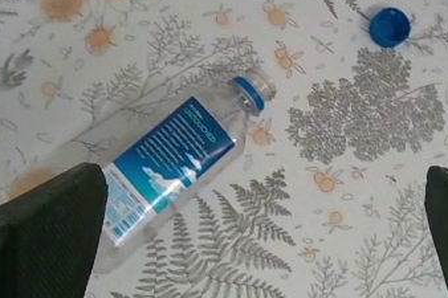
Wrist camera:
If this photo were mirrored top-to-bottom, would the labelled bottle near x=171, y=155 appear on the right or left of the loose blue cap near x=389, y=27?
A) left
B) right
A
Turn this photo upside down. Is the gripper then to the right or left of the labelled bottle near x=171, y=155?
A) right
B) left
B
Poking the loose blue cap near x=389, y=27 so it moves toward the image's vertical centre line: left or right side?
A) right
B) left
A
